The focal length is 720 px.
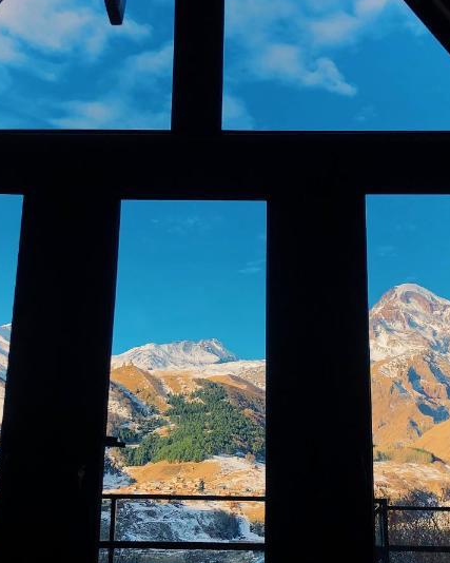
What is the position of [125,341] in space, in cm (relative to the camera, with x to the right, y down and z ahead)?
(-36, 22, 265)

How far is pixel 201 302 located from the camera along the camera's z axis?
2.62 m

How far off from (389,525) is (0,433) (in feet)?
4.72

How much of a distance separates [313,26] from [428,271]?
111 centimetres

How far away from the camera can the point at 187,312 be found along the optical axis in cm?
260

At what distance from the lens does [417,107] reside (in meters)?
2.87

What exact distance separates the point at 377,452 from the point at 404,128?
1.25 metres

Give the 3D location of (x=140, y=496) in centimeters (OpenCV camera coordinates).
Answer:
(-30, 75, 253)

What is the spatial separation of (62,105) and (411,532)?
209 centimetres

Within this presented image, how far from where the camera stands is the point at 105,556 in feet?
8.52

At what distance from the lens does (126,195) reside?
9.16ft

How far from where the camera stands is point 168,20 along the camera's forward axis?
2949 mm

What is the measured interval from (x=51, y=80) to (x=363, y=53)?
4.15 ft

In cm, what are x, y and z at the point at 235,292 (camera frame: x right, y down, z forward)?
(4, 4, 269)

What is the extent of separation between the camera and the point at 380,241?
278 centimetres

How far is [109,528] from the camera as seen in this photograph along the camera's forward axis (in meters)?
2.58

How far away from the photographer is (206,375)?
257 centimetres

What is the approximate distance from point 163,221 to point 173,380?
0.62m
